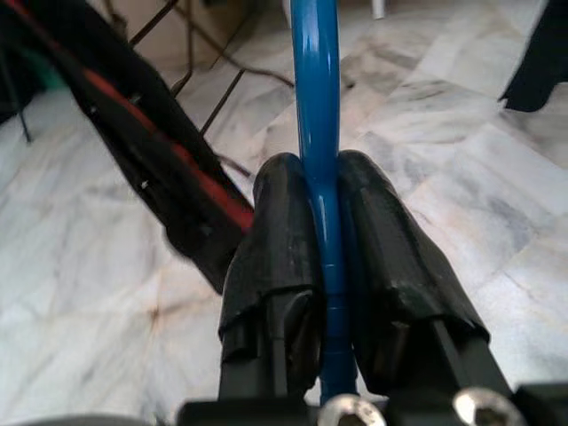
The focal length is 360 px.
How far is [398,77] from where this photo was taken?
48.01 inches

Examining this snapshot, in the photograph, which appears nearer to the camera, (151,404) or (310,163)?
(310,163)

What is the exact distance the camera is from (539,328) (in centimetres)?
65.2

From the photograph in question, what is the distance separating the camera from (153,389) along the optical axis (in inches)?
31.87

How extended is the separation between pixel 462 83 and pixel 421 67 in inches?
6.80

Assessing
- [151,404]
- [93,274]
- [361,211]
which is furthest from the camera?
[93,274]

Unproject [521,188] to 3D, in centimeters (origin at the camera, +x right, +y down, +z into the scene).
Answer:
(55.6, -4.5, 83.4)

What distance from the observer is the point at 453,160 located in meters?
0.936

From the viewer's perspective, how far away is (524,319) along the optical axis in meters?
0.668

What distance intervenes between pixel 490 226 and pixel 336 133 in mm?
852

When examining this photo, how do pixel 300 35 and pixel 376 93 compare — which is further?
pixel 376 93

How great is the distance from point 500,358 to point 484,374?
0.720 meters

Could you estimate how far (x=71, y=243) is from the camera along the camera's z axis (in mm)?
1223

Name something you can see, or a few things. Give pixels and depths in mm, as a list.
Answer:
- blue bar [316,89]: 77 mm

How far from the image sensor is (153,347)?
87.6 centimetres

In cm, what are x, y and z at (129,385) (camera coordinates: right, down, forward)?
(-36.4, 41.7, 83.4)

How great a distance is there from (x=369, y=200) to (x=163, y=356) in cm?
90.8

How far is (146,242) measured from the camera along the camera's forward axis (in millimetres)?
1111
